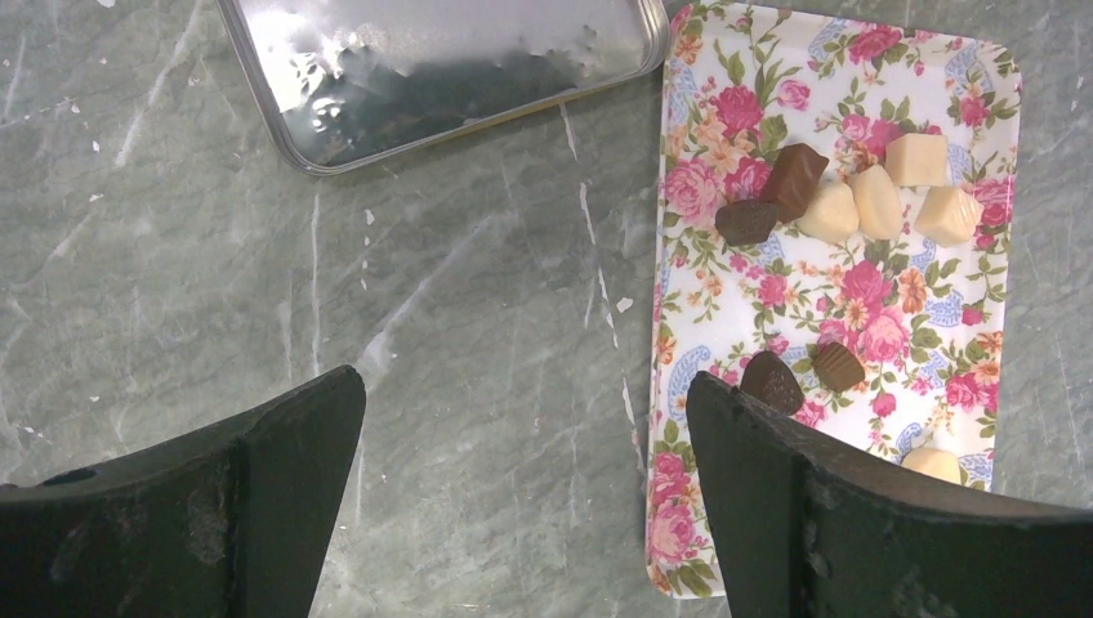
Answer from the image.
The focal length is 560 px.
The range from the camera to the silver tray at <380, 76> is 247 mm.
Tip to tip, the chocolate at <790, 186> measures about 35 mm.
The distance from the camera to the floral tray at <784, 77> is 289 mm.
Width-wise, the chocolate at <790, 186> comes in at 23 mm.
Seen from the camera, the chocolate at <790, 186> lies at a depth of 277 mm.
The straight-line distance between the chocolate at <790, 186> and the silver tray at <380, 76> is 203 mm.
